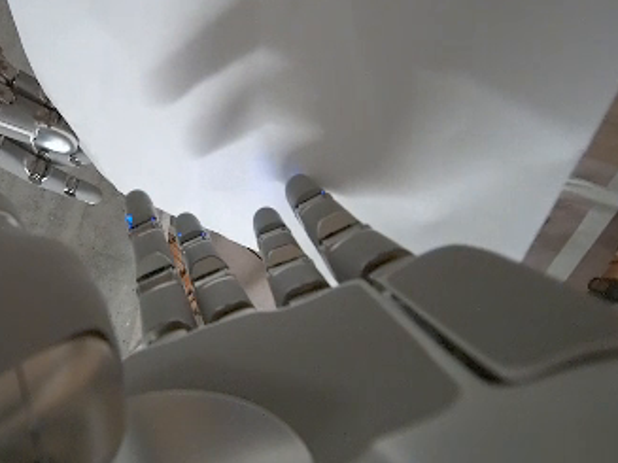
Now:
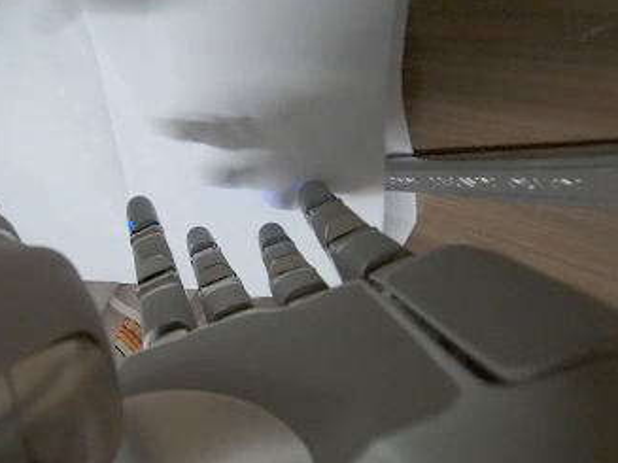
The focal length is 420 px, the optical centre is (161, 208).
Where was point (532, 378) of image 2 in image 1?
on the gripper
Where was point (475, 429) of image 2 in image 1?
on the gripper
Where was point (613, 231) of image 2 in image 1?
out of view
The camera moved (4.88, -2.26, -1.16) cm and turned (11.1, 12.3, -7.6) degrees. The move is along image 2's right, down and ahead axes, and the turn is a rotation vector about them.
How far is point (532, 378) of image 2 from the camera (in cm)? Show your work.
Match in image 1: it moves with the camera, so can't triangulate
Depth by eye: about 5.4 cm
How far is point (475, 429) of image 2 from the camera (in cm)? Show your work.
Match in image 1: it moves with the camera, so can't triangulate
Depth by eye: about 5.2 cm
